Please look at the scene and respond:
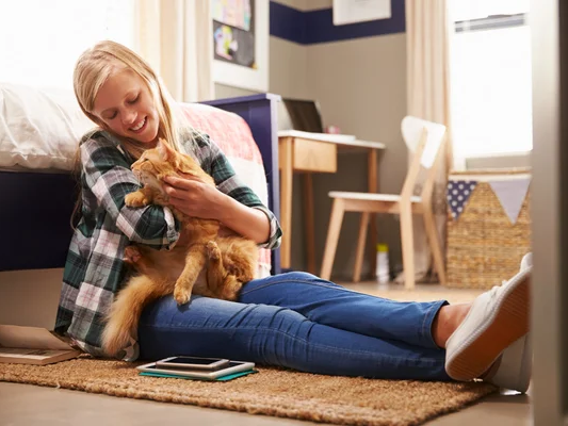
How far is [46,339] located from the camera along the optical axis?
1850 mm

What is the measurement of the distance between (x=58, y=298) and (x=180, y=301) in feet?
2.60

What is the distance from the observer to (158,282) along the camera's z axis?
170 cm

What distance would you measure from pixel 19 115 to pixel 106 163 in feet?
1.20

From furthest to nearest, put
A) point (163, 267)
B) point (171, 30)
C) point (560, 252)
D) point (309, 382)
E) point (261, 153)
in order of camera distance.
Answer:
point (171, 30) > point (261, 153) > point (163, 267) > point (309, 382) > point (560, 252)

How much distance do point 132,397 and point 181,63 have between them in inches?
99.5

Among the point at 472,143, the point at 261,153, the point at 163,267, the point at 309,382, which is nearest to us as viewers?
the point at 309,382

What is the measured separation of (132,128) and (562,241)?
48.5 inches

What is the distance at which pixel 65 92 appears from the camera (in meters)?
2.19

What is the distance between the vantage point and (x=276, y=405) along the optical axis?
4.17 feet

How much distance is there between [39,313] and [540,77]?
1.82m

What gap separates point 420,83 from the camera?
4431 mm

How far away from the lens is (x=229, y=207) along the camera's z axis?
1.74 m

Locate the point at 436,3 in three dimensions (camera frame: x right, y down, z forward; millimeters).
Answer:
(827, -1136, 4376)

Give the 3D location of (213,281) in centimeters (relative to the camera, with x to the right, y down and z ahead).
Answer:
(-15, 15, 173)

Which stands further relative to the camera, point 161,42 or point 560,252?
point 161,42

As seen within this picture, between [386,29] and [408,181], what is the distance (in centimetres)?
121

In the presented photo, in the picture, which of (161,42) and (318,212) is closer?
(161,42)

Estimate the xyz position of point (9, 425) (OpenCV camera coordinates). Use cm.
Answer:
(-42, 33, 124)

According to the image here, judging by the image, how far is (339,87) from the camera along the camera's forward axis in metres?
4.86

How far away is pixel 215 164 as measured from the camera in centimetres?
191

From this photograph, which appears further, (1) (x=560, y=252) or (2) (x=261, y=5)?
(2) (x=261, y=5)

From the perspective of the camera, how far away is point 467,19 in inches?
173
